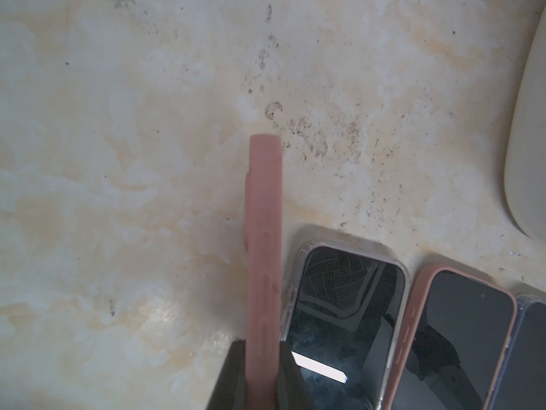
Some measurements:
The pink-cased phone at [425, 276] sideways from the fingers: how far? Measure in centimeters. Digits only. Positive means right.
11.5
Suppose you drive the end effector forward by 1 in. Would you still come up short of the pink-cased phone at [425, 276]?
Yes
